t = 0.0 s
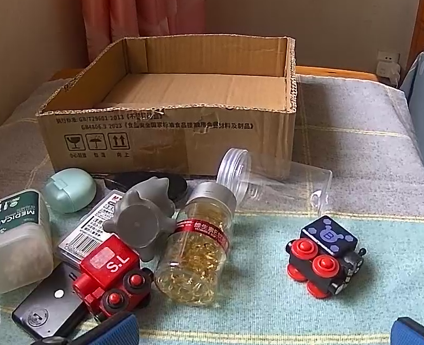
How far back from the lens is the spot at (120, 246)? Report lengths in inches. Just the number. 10.9
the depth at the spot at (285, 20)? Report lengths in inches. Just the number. 52.4
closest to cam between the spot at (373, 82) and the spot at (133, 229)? spot at (133, 229)
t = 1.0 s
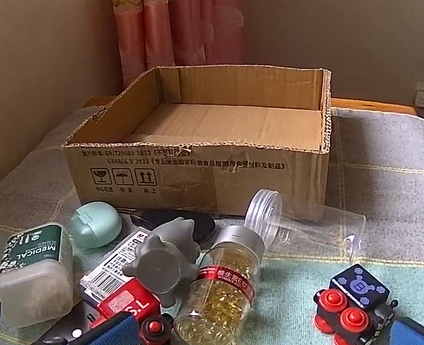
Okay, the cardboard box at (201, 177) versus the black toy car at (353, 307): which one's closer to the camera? black toy car
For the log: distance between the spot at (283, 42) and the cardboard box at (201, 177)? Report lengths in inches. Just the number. 44.4
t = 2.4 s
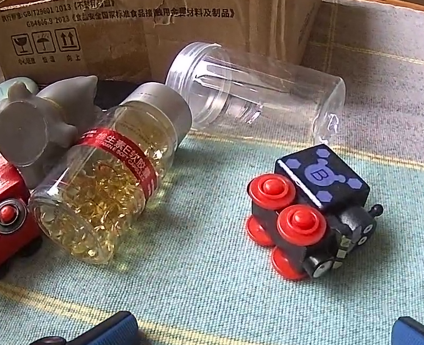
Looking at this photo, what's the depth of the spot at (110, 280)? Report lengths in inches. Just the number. 6.7
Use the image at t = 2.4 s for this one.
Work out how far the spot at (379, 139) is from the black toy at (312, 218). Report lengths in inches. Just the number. 4.4
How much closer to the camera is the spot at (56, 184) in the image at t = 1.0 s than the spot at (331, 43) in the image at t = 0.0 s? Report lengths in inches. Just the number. 35.3
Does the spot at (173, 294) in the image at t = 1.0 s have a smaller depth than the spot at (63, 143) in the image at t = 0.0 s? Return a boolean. True
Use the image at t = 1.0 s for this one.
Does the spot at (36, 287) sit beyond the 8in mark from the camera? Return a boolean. True
